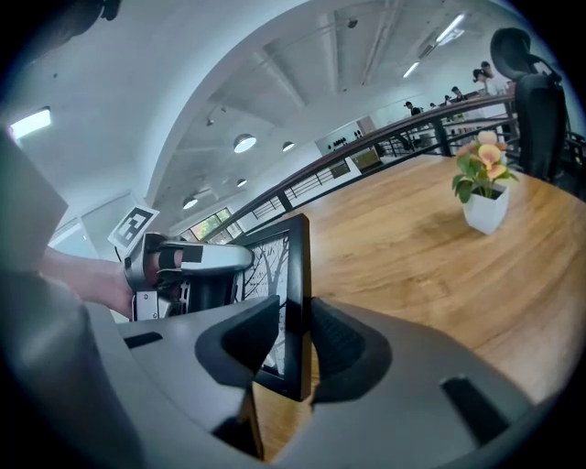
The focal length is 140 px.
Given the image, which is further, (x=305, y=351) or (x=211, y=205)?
(x=211, y=205)

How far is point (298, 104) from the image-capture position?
3734 millimetres

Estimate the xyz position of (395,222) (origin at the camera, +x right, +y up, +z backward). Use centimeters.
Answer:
(23.6, 2.2, -28.4)

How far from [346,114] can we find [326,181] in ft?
9.350

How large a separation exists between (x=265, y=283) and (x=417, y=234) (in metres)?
0.281

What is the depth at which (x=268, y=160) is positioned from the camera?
18.529 feet

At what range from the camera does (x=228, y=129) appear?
10.478 feet

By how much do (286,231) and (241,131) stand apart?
496.8 centimetres

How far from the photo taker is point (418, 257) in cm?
17.7

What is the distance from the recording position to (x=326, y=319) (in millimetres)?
77

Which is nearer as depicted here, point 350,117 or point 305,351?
point 305,351

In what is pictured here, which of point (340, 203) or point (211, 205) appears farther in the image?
point (211, 205)

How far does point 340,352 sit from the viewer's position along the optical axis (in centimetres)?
6.1

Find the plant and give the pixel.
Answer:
[483,184]

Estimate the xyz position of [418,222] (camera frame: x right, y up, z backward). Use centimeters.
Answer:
(26.4, 2.0, -23.6)

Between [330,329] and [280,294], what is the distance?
54 millimetres

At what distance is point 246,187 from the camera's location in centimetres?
625.9

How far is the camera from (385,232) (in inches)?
10.92
